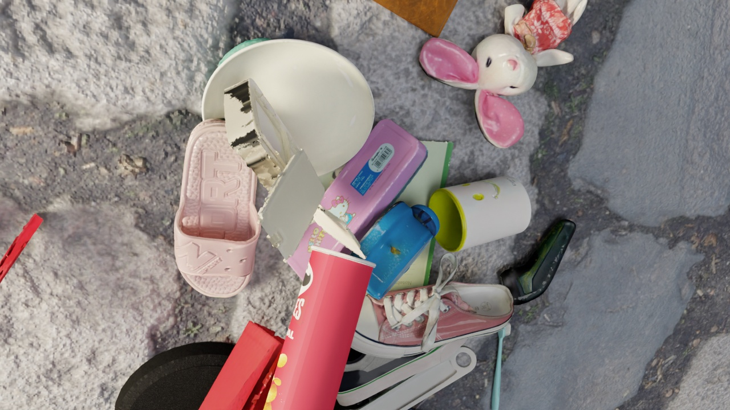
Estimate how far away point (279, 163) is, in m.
0.462
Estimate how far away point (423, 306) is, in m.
0.635
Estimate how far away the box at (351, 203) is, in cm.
63.2
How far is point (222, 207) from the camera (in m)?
0.554
